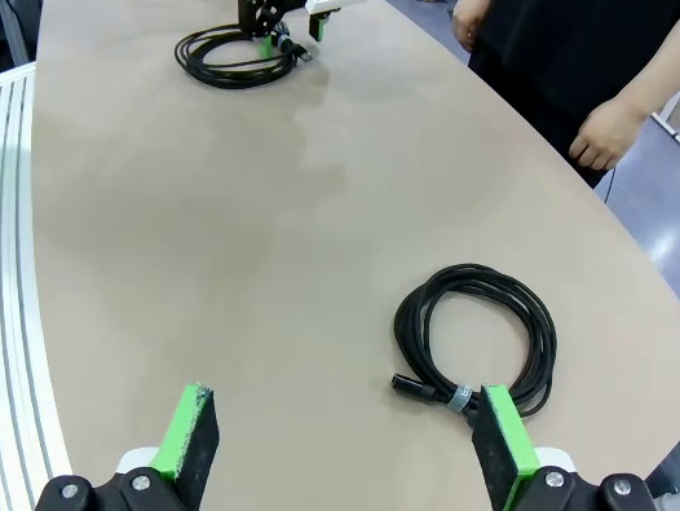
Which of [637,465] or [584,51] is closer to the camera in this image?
[637,465]

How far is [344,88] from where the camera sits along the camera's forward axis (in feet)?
1.846

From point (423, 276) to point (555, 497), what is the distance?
32.4 cm

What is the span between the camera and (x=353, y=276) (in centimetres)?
39.3

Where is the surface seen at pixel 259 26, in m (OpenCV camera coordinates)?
(-0.104, -0.304, 0.564)

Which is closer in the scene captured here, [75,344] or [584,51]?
[75,344]

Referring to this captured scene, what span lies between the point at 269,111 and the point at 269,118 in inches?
0.51

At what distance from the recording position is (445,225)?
1.452ft

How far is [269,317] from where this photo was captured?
35.9 centimetres

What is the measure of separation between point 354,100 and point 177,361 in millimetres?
374

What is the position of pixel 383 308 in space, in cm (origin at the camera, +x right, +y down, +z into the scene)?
(3.5, 4.3, 37.8)

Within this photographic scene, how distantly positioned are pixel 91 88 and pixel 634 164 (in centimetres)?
254.9

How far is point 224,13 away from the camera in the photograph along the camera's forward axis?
26.28 inches

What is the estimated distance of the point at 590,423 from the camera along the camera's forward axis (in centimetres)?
33.5

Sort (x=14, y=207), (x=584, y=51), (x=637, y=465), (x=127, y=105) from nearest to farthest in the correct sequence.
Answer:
(x=637, y=465), (x=127, y=105), (x=14, y=207), (x=584, y=51)

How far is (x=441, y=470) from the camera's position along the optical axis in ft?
0.991

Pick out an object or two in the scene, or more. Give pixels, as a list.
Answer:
- tied ring (539,338)

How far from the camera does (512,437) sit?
0.105 meters
